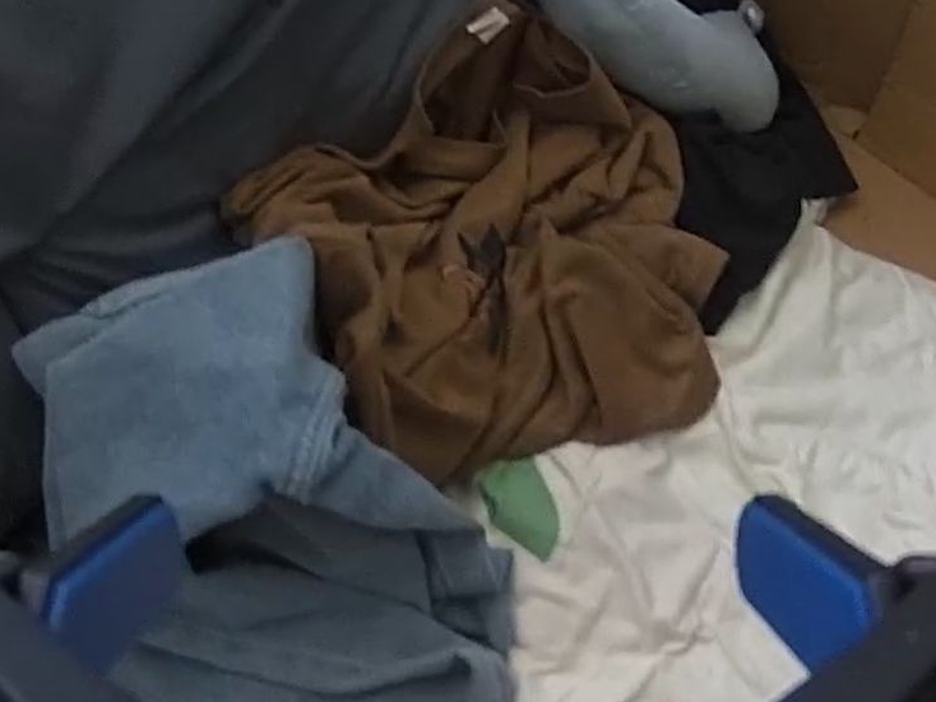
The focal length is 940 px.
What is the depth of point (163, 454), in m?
0.443
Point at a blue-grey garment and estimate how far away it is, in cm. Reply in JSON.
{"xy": [260, 483], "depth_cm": 41.7}
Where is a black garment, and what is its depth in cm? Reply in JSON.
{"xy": [747, 203], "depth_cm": 69.7}
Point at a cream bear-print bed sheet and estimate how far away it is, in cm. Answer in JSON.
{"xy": [847, 405], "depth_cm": 68.6}
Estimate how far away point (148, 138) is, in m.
0.540
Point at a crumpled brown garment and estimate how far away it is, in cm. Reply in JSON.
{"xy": [529, 265], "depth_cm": 65.6}
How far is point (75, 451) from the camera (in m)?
0.470
